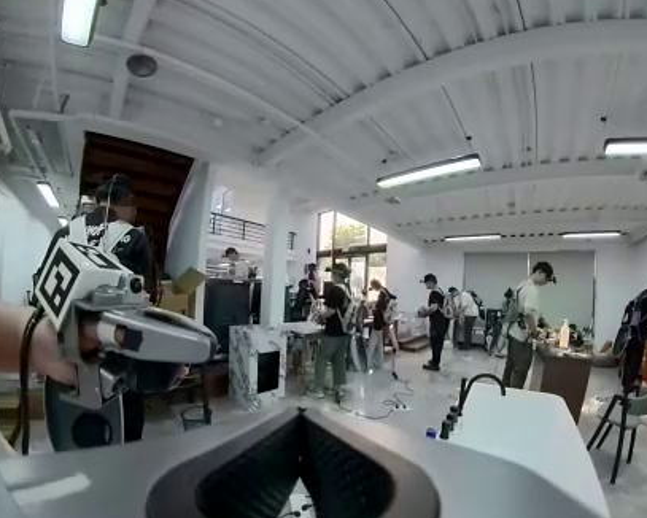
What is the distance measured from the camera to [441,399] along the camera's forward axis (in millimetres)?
2489

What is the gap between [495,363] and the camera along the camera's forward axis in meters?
4.046

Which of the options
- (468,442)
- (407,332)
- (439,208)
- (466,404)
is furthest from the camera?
(407,332)

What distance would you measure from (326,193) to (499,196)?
289.1 cm

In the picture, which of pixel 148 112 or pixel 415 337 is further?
pixel 415 337

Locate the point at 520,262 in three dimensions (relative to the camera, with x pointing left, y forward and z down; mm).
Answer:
(-4786, 5007, -40)

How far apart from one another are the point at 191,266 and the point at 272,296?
3.496 ft

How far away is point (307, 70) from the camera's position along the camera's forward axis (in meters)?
1.740

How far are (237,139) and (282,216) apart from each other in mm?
1118

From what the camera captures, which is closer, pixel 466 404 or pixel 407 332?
pixel 466 404

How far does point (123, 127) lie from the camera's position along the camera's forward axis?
175.0 centimetres

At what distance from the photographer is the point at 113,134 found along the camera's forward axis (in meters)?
1.788

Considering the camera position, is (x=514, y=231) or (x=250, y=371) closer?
(x=250, y=371)

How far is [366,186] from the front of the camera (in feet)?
12.691

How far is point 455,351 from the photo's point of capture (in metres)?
5.056

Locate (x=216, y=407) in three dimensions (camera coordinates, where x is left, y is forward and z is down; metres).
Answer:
(1.083, 2.006, 1.504)

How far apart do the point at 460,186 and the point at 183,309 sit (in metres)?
3.773

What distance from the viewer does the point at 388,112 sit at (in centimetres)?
215.7

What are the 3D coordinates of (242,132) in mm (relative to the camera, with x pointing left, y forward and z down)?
(888, 2518, -1457)

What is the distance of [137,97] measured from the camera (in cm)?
171.6

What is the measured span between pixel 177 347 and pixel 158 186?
140.38 inches

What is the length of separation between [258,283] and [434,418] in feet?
9.299

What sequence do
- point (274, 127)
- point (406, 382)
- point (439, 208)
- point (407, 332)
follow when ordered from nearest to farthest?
1. point (274, 127)
2. point (406, 382)
3. point (439, 208)
4. point (407, 332)
